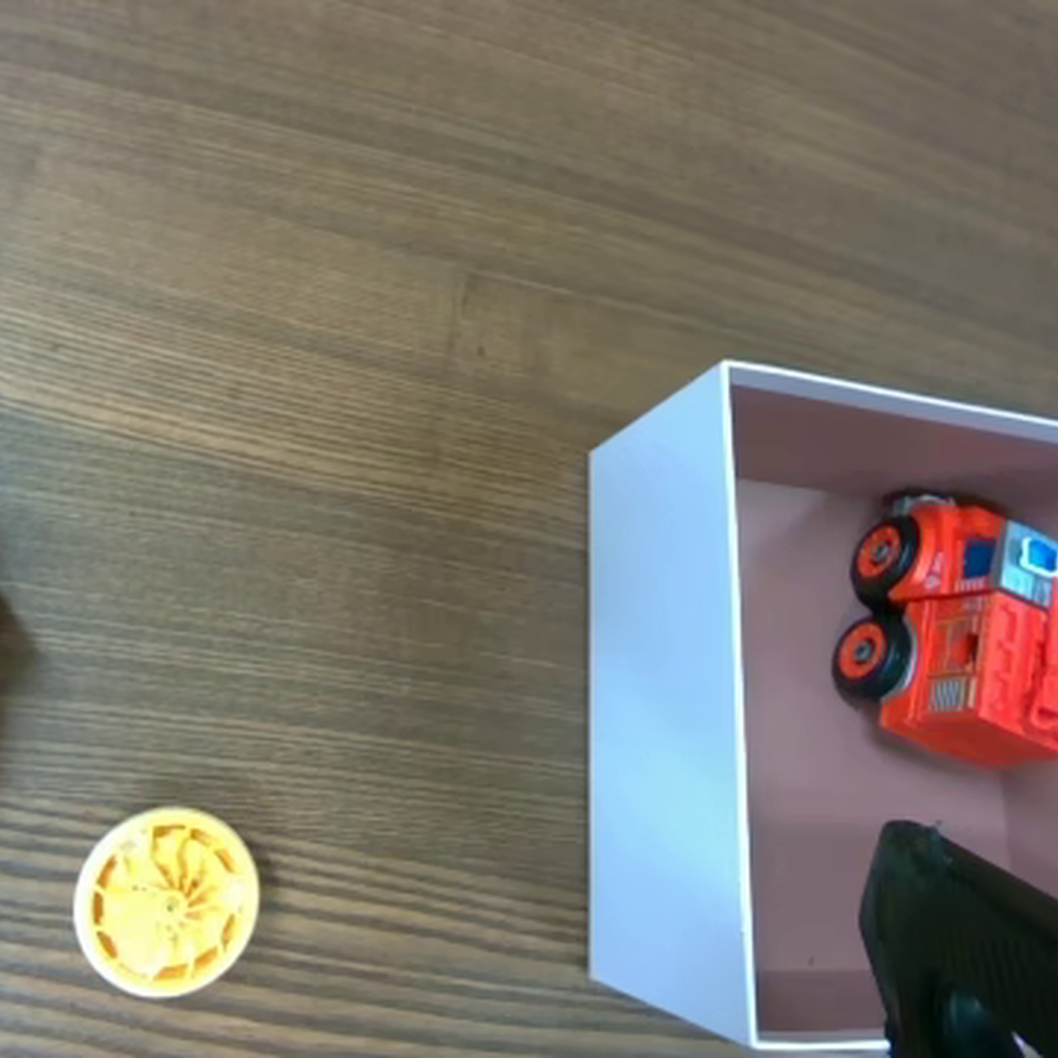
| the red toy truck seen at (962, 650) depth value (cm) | 34.1 |
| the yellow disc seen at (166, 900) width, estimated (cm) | 5.1 |
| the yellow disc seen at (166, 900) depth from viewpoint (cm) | 27.0 |
